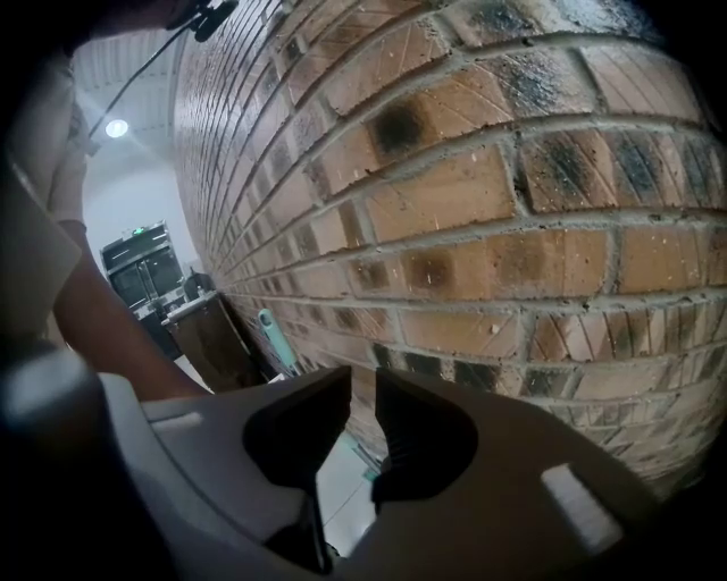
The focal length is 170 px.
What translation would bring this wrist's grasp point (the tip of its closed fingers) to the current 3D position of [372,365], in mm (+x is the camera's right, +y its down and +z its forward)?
(19, 79, 158)

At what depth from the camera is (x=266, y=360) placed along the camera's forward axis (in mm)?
1225

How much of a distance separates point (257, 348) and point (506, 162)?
163.0 cm

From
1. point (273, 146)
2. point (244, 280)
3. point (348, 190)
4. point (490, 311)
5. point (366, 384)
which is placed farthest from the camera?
point (244, 280)

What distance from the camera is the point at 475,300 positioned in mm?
125

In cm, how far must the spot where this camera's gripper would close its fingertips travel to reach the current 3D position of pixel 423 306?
8.8

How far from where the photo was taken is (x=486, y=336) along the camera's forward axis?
13.0cm

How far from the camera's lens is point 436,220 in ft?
0.389

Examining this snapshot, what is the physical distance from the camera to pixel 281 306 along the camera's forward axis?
40.3 centimetres

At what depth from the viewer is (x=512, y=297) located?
0.346 feet

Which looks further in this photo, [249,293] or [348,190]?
[249,293]

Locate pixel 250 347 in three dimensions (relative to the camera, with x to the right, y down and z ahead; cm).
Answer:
(-92.8, 51.2, 120.6)

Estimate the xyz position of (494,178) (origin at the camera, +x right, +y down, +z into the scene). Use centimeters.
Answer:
(8.2, -6.8, 8.3)

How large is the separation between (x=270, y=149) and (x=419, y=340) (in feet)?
1.047

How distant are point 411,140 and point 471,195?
2.31 inches

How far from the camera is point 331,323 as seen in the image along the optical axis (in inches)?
11.02

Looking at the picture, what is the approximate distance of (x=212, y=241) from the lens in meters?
0.744

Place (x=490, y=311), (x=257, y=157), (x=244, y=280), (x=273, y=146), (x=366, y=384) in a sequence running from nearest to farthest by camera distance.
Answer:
(x=490, y=311) < (x=273, y=146) < (x=257, y=157) < (x=366, y=384) < (x=244, y=280)

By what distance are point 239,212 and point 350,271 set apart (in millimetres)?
356

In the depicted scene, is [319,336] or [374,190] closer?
[374,190]

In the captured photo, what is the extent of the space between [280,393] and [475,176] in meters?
0.159

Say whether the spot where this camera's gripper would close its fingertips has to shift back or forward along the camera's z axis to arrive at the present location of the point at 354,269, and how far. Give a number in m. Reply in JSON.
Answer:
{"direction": "forward", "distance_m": 0.085}

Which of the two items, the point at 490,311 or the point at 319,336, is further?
the point at 319,336

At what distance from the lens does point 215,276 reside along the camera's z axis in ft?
4.076

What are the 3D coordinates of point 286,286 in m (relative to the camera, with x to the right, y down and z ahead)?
(-0.156, 0.003, 0.327)

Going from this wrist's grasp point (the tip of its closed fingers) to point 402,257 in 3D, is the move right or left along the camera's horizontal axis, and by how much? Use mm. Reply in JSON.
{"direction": "right", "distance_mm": 41}

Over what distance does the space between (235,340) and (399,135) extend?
4.988 feet
